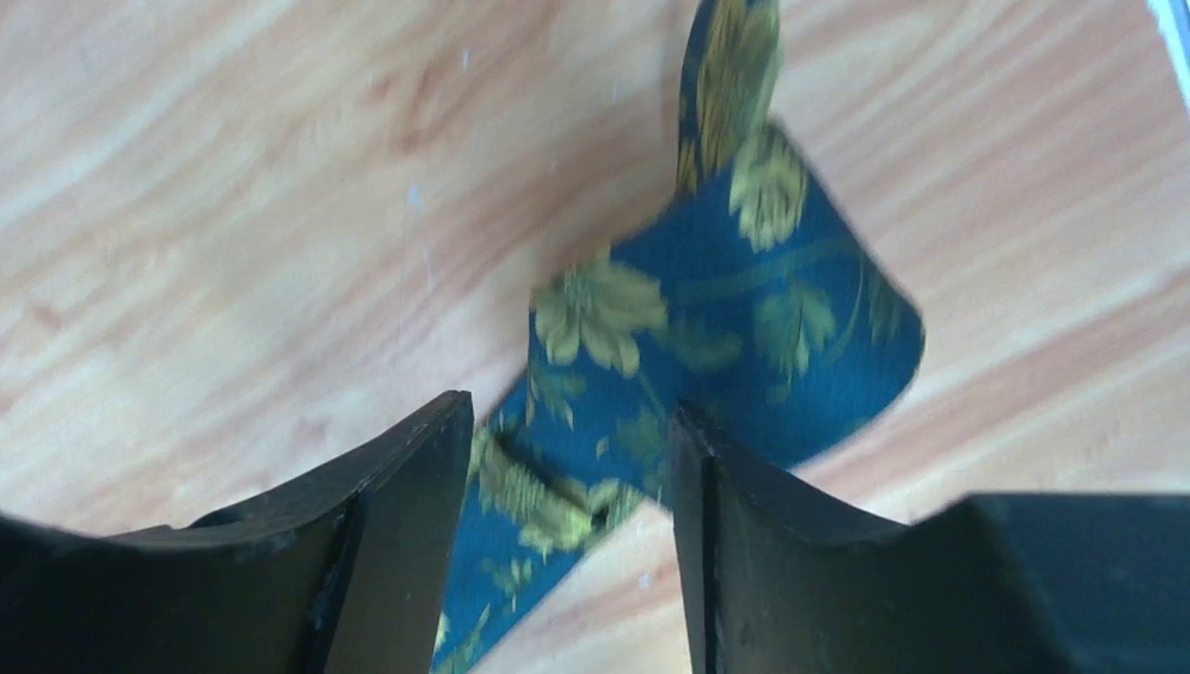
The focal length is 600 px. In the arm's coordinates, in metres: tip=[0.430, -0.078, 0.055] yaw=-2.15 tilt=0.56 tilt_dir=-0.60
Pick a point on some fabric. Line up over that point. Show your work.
Fabric: at (737, 312)
Where the gripper would land: (566, 389)
Gap right in the image ≈ 0.039 m
Gap up in the image ≈ 0.027 m
Image right, in the arm's axes = (cos(yaw), sin(yaw)) = (cos(-2.15), sin(-2.15)) = (-0.547, -0.837)
Image up, in the arm's axes = (-sin(yaw), cos(yaw)) = (0.837, -0.547)
Move = gap right × image right + gap up × image up = 0.039 × (-0.547, -0.837) + 0.027 × (0.837, -0.547) = (0.001, -0.047) m
Goal = tip + move = (0.430, -0.078) + (0.001, -0.047) = (0.431, -0.125) m
Length of the move = √(0.001² + (-0.047)²) = 0.047 m
Already lined up (within 0.02 m)? 0.047 ≥ 0.02, so no
